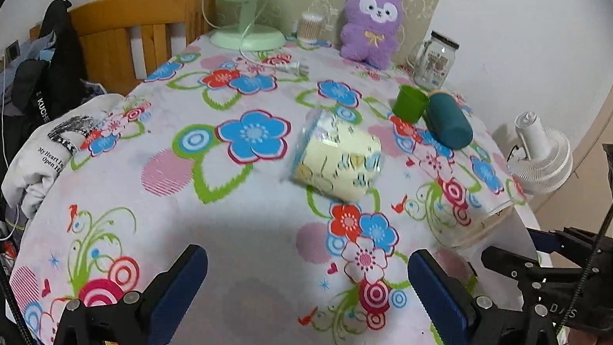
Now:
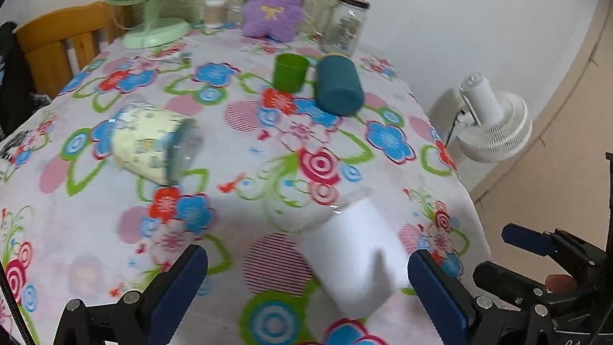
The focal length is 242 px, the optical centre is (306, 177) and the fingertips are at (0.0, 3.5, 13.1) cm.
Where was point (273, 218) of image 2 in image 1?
[437, 236]
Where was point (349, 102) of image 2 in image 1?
[462, 139]
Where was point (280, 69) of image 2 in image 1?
[404, 100]
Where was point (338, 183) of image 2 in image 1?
[468, 208]
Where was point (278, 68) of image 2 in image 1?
[401, 99]
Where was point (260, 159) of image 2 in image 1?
[414, 184]
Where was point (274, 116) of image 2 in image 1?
[410, 144]
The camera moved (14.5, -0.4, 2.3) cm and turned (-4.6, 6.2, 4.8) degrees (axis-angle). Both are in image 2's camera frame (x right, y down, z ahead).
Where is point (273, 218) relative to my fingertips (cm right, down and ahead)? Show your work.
In image 1: (437, 236)
Lens distortion: too large to triangulate
Estimated depth ≈ 21.2 cm
Right of the camera = (x - centre x) × depth / focal length = (273 - 306) × 21.2 / 242 = -2.9 cm
Down from the camera = (y - centre y) × depth / focal length = (218 - 177) × 21.2 / 242 = 3.6 cm
From the fingertips = (right, down, depth) - fingertips = (-2.9, 3.6, 21.2) - (0.0, 3.5, 13.1) = (-2.9, 0.1, 8.1) cm
Between the fingers? no
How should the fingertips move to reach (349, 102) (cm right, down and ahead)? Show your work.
In image 1: (462, 139)
Lens distortion: too large to triangulate
Estimated depth ≈ 31.1 cm
Right of the camera ≈ 5.9 cm
Down from the camera ≈ -10.1 cm
From the fingertips = (right, down, depth) - fingertips = (5.9, -10.1, 31.1) - (0.0, 3.5, 13.1) = (5.9, -13.6, 18.0) cm
Between the fingers? no
